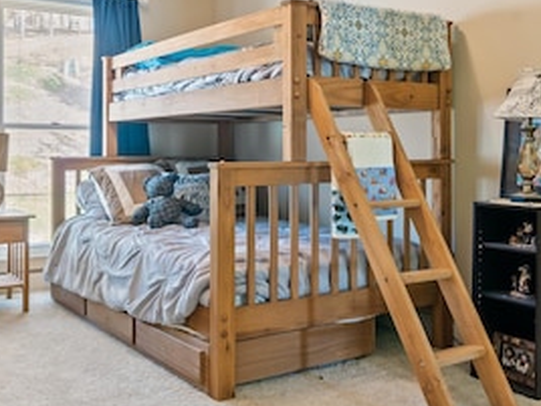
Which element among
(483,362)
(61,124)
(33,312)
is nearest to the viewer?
(483,362)

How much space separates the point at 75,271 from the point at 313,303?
1543 mm

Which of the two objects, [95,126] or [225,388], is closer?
[225,388]

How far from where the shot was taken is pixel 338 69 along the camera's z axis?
311 cm

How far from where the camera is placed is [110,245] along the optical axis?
350 centimetres

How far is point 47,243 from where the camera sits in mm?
4603

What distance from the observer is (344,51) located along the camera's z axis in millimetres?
3002

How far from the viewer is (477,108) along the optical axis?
3493 millimetres

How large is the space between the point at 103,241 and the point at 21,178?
54.2 inches

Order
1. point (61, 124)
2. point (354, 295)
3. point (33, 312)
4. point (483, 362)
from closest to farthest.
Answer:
point (483, 362) < point (354, 295) < point (33, 312) < point (61, 124)

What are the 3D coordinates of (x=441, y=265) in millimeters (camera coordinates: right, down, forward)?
(692, 252, 2904)

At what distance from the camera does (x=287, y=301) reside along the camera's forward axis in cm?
298

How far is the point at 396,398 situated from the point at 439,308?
0.84 metres

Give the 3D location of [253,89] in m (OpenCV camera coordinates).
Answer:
(-0.09, -0.55, 3.10)

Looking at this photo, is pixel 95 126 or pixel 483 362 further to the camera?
pixel 95 126

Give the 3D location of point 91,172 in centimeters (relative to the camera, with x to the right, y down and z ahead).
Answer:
(-119, -20, 415)

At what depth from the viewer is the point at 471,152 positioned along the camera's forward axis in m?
3.53

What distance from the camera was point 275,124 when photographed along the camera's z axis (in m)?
4.72

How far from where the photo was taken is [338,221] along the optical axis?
2943mm

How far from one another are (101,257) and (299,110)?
143cm

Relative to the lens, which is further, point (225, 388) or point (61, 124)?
point (61, 124)

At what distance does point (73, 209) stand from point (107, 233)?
1253 mm

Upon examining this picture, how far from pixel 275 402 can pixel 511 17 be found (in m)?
2.14
